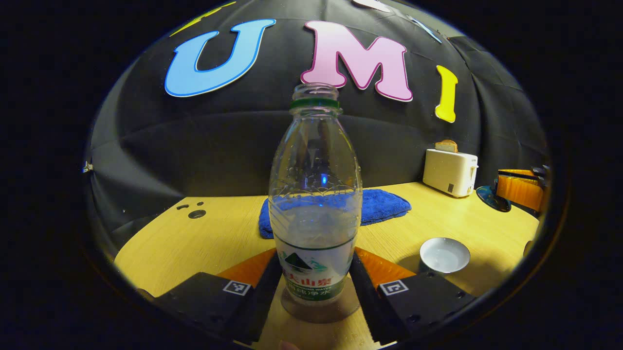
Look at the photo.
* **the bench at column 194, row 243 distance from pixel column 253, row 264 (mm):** 227
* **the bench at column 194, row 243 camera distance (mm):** 214
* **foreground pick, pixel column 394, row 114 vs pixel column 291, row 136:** pixel column 291, row 136
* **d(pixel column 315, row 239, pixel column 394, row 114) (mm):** 475
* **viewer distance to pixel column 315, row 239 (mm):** 83
